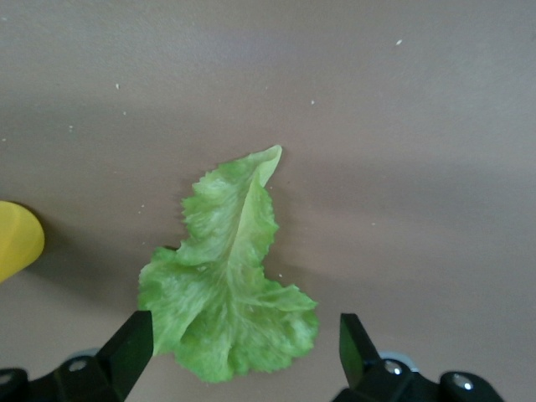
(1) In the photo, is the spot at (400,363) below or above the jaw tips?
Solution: below
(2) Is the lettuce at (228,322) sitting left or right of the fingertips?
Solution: left
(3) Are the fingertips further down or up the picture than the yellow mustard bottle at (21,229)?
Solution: down
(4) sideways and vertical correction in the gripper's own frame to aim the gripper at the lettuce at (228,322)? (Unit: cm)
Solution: left by 1.7 cm, down by 2.8 cm
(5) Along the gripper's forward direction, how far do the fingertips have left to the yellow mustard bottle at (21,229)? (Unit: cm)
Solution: about 4.2 cm
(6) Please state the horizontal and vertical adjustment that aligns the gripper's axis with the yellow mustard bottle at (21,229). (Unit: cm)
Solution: left by 14.4 cm, up by 3.8 cm
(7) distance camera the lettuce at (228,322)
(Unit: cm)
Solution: about 21.9 cm
